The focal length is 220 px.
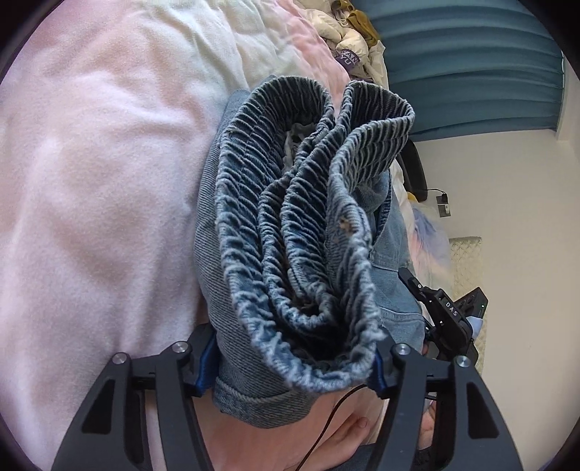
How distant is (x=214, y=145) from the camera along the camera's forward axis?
4.30 inches

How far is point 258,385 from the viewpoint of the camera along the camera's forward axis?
0.254 feet

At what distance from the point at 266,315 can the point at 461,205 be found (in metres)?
1.732

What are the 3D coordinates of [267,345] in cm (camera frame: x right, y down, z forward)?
(-0.7, 3.2, 6.7)

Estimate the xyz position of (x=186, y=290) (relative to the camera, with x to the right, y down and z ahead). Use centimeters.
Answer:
(-4.7, 2.0, 9.4)

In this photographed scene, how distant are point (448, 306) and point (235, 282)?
0.883 ft

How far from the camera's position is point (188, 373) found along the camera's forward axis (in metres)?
0.067

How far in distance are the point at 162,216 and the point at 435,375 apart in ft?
0.433

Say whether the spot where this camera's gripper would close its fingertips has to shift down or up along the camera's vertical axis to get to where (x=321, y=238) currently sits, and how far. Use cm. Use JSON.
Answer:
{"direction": "up", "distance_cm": 3.9}

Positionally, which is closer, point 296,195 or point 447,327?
point 296,195

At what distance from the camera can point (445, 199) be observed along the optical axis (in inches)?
50.94

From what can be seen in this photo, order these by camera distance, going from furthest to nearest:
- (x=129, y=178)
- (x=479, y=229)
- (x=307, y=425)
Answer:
(x=479, y=229)
(x=307, y=425)
(x=129, y=178)

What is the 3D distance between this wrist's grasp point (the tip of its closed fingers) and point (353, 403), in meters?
0.244

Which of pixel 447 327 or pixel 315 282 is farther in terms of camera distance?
pixel 447 327

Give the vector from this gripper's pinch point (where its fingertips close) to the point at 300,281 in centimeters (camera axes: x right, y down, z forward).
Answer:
(0.4, -2.2, -4.6)

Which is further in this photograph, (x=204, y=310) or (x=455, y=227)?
(x=455, y=227)

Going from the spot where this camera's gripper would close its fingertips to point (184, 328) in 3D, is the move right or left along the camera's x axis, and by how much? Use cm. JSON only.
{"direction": "left", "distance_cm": 4.8}

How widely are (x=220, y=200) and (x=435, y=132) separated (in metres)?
2.049

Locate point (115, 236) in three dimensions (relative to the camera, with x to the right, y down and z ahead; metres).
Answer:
(-0.067, -0.004, 0.066)

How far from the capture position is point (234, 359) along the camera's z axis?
0.080 m

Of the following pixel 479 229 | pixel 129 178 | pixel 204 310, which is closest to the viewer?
pixel 129 178

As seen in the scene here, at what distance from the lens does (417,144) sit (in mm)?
1566

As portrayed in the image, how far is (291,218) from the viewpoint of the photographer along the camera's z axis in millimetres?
95

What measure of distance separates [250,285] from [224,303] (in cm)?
1.5

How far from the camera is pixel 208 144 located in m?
0.113

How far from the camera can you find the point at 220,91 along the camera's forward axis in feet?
0.393

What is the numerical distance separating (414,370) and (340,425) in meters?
0.263
